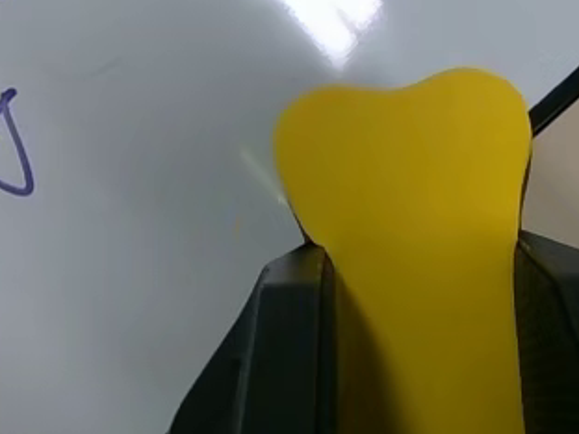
Prompt: What is the distance between the camera and the spot at pixel [388, 216], in m?
Response: I'd say 0.095 m.

Prompt: Does the camera see the eraser near [416, 310] at a greater distance than the spot at pixel [398, 86]?
Response: no

Prompt: Along the camera's optical axis, how much farther is the spot at pixel [45, 76] than the spot at pixel [455, 136], in m?
Response: Just about 0.086 m.

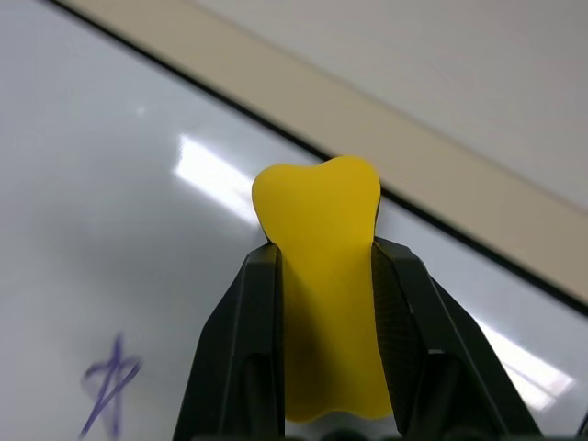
Prompt: What is the distance between the camera and the yellow eraser near [321, 266], in m?
Response: I'd say 0.095 m.

Prompt: Does the camera see the spot at pixel [214, 34] at a greater distance than the spot at pixel [368, 172]?
Response: yes

